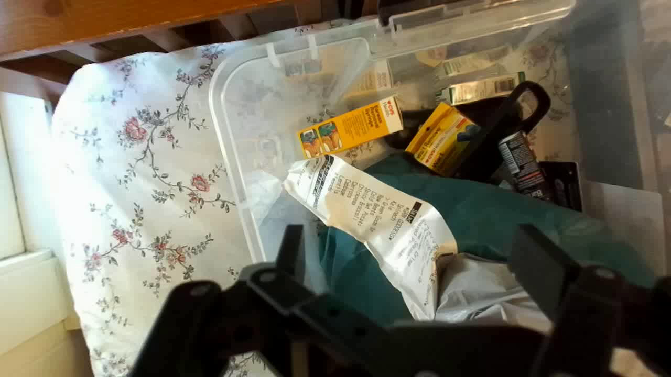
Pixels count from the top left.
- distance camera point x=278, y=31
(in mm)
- 519 mm or so.
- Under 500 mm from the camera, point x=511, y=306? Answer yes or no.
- Yes.
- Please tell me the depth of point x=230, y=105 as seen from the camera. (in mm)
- 512 mm from the camera.
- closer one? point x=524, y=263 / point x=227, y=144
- That would be point x=524, y=263.
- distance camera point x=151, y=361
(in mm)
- Looks like 82 mm.
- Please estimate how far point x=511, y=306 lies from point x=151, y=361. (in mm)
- About 232 mm, straight-line.
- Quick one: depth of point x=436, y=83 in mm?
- Maybe 520 mm.
